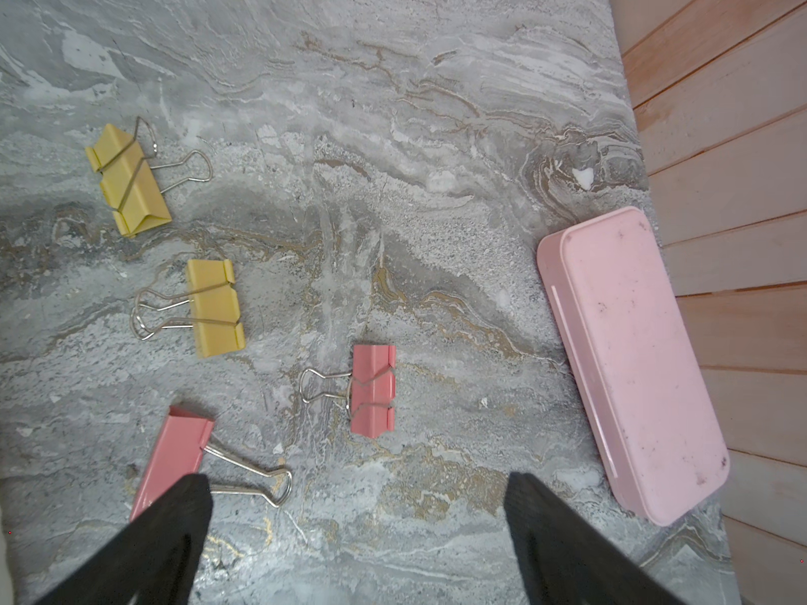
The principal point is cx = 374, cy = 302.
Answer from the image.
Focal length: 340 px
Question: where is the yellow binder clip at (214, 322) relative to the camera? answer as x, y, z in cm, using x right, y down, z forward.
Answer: [-8.1, 1.2, 18.8]

